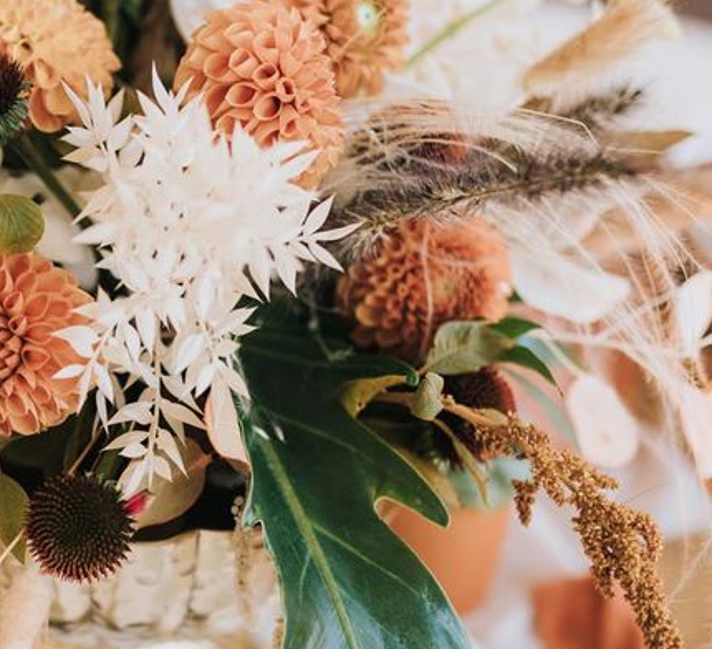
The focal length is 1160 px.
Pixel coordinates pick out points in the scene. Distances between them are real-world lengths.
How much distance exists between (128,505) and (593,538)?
150 millimetres

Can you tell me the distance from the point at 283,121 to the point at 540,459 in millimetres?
132

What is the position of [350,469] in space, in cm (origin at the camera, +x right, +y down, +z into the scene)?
(0, 5, 41)

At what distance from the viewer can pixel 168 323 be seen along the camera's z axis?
368mm

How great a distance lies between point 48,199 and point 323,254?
13 centimetres

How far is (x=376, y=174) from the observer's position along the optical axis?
0.41 m

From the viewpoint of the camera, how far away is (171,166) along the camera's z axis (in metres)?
0.34

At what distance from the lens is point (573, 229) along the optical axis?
454 millimetres

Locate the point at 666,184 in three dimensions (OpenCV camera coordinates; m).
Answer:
(0.10, -0.05, 0.40)

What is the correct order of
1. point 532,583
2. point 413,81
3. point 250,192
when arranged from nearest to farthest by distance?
point 250,192, point 413,81, point 532,583

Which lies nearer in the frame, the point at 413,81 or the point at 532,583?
the point at 413,81

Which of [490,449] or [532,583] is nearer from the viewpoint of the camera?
[490,449]

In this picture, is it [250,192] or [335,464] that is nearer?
[250,192]

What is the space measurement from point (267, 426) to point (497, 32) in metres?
0.21

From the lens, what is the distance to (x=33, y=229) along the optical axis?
356mm

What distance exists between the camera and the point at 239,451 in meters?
0.38

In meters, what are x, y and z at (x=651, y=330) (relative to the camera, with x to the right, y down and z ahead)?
(0.11, 0.00, 0.43)

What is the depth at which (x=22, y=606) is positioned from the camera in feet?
1.12

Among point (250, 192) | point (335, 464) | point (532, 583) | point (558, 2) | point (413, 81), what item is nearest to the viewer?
point (250, 192)

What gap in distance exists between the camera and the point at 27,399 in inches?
13.7

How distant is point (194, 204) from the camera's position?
1.11ft

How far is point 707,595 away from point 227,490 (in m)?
0.19

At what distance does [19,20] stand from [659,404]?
0.28 m
